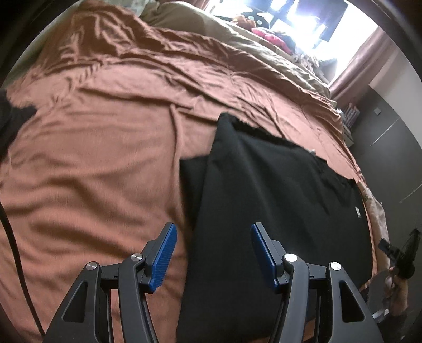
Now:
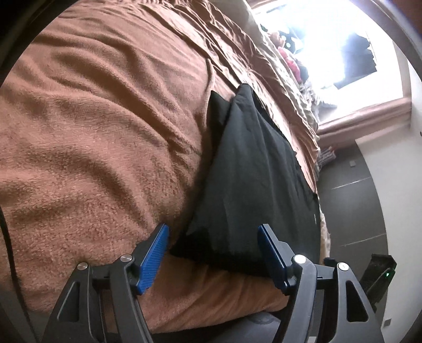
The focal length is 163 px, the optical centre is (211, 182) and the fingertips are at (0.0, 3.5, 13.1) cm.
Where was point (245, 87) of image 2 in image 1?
[221, 124]
